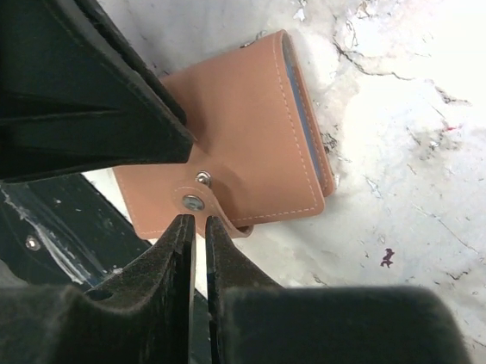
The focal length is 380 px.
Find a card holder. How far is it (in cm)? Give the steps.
Pixel: (252, 179)
Endpoints: (191, 66), (243, 237)
Size in the image = sqrt((243 - 191)**2 + (237 - 66)**2) = 179 px
Real size ~ 8.2 cm
Distance = focal length * real size / size in the image = 380 * 8.2 / 179 = 17.4 cm
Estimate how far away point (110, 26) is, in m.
0.14
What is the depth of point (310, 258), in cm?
18.0
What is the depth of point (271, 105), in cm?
14.9
